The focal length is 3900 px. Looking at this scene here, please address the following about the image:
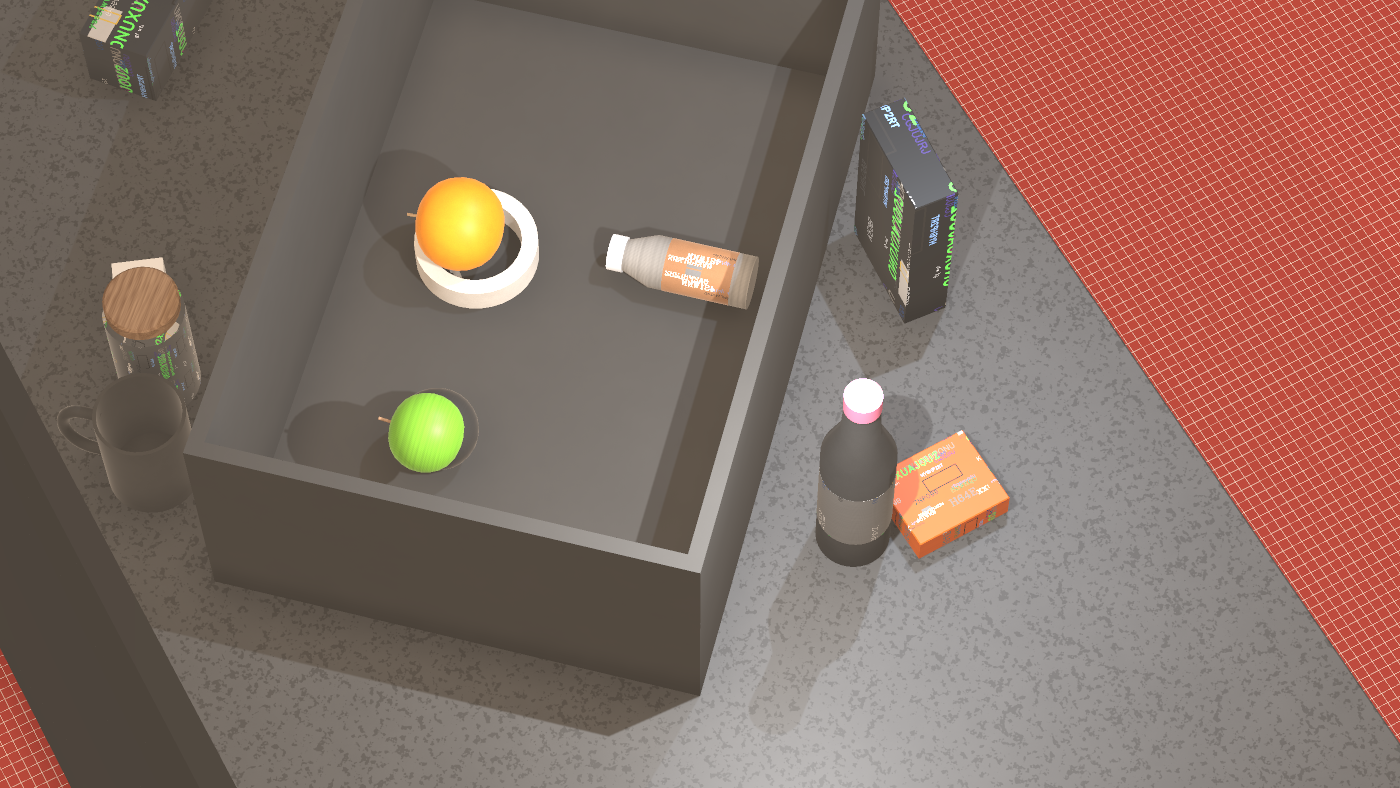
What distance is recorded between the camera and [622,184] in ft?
10.793

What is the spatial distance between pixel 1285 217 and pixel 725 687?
131.4cm

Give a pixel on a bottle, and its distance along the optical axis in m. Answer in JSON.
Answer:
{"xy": [686, 268], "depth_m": 3.202}

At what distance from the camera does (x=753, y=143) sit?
10.857 ft

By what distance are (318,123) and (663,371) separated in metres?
0.361

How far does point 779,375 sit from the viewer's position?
10.231 feet

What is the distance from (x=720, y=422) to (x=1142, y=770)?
0.448 metres

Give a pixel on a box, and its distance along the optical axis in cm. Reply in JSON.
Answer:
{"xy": [905, 210], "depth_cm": 309.6}

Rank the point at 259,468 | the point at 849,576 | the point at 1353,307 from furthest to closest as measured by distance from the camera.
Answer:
the point at 1353,307, the point at 849,576, the point at 259,468

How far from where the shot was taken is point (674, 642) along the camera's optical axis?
2992mm

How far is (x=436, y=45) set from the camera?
335.7cm

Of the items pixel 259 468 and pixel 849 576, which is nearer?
pixel 259 468

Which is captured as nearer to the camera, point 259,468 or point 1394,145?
point 259,468

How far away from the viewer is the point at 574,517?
3.139 metres

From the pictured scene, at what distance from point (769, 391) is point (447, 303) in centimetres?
31.9

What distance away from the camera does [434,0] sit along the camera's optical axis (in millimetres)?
3379

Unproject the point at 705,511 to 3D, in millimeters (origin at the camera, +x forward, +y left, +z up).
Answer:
(2899, -4, -87)

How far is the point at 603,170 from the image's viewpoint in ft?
10.815

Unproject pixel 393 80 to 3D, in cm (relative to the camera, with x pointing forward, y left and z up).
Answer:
(329.2, 25.8, 26.4)
